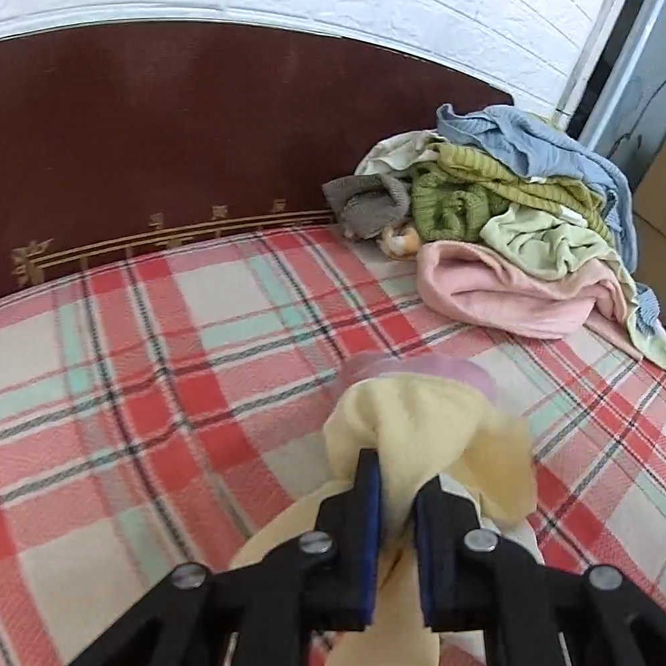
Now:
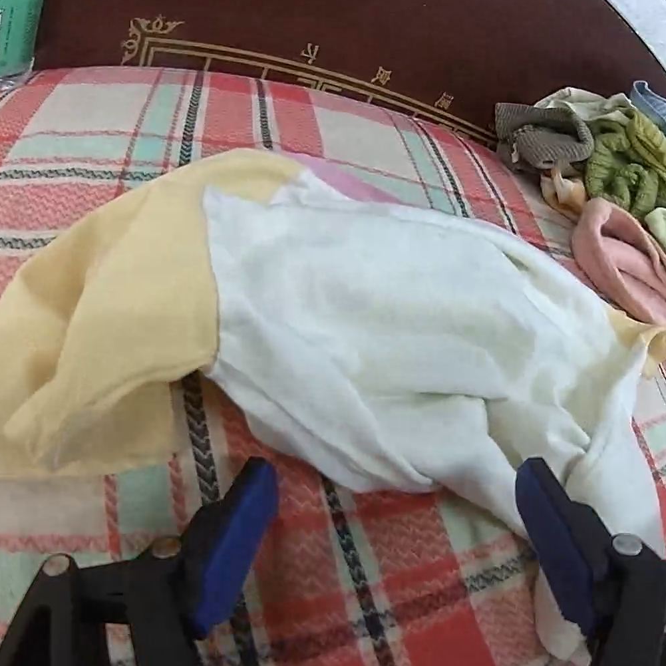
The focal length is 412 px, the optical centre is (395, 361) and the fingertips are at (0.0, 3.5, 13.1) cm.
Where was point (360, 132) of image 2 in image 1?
[216, 283]
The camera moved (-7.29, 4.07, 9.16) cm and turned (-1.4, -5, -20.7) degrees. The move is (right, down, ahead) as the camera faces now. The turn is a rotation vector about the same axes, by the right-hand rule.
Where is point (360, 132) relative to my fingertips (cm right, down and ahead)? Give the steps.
In image 1: (216, 283)
Lens distortion: too large to triangulate
Estimated depth ≈ 27.5 cm
Right of the camera ≈ -2.6 cm
Down from the camera ≈ -17.3 cm
From the fingertips = (right, down, depth) - fingertips = (-2.6, -17.3, 27.5) - (0.0, 3.5, 13.1) = (-2.6, -20.8, 14.4) cm
Between the fingers? no
